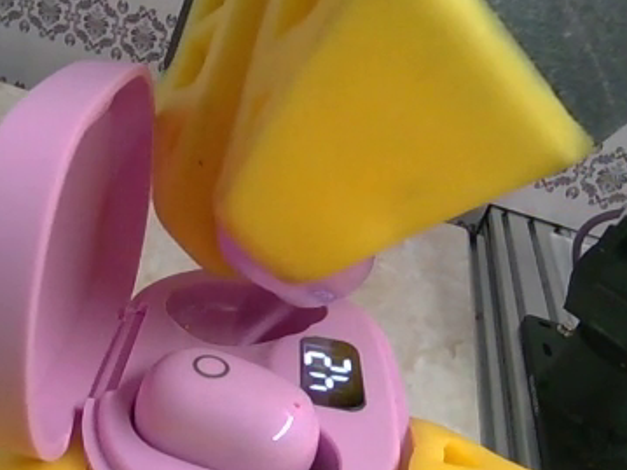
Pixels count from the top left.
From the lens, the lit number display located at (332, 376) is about 91 mm away.
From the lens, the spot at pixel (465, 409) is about 495 mm away.
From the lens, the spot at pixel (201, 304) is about 107 mm away.
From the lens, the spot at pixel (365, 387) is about 90 mm away.
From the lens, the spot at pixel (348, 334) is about 102 mm away.
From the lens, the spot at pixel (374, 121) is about 73 mm away.
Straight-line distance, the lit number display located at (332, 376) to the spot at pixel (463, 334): 499 mm.
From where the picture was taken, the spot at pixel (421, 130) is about 74 mm away.
